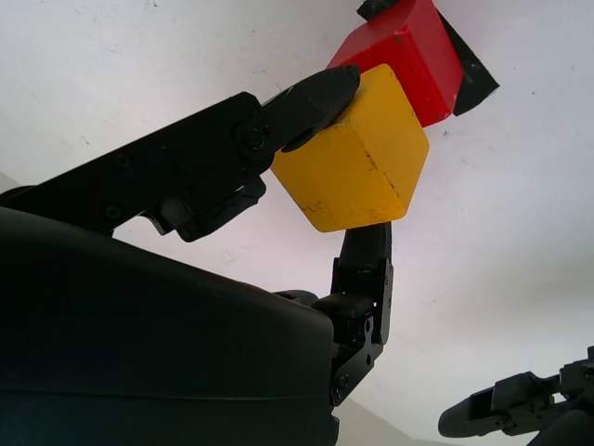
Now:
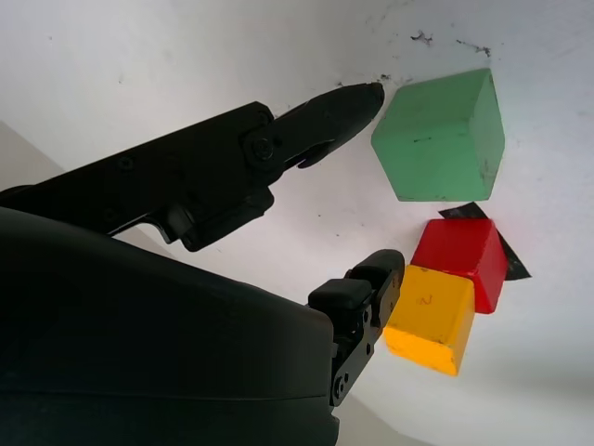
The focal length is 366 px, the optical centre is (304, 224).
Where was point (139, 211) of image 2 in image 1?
on the gripper
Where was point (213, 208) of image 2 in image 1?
on the gripper
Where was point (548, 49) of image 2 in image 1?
out of view
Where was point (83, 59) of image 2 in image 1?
out of view
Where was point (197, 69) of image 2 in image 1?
out of view
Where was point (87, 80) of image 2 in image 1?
out of view
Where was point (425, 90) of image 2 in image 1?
out of view
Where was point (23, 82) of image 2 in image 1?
out of view
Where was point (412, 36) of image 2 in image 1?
out of view
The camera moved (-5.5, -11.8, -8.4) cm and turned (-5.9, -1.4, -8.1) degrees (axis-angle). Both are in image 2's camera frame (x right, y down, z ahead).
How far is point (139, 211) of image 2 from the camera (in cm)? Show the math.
In image 1: it moves with the camera, so can't triangulate
Estimated depth ≈ 7.6 cm
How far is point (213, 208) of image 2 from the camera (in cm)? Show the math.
In image 1: it moves with the camera, so can't triangulate
Estimated depth ≈ 8.5 cm
